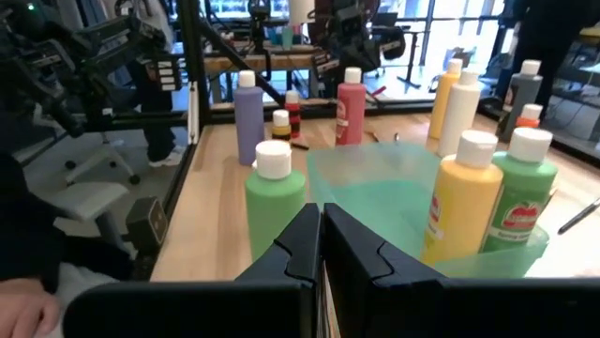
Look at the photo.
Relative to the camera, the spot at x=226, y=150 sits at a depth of 64 centimeters.
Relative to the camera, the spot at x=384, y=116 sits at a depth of 82 centimeters.
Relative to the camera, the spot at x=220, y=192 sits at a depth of 49 centimeters.
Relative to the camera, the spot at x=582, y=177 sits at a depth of 52 centimeters.
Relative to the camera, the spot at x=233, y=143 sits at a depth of 68 centimeters.
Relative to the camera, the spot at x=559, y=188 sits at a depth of 49 centimeters.
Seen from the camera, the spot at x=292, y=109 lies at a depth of 66 centimeters.
